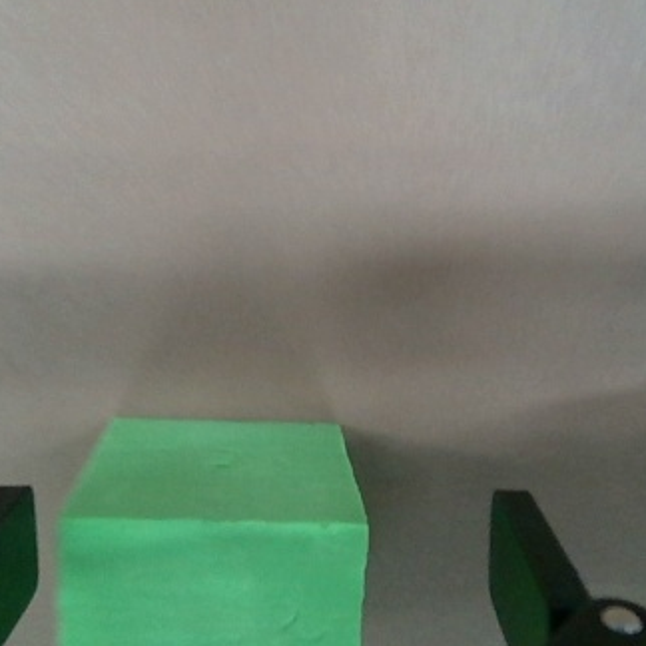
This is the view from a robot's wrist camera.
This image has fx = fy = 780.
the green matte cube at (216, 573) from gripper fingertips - 2.4 centimeters
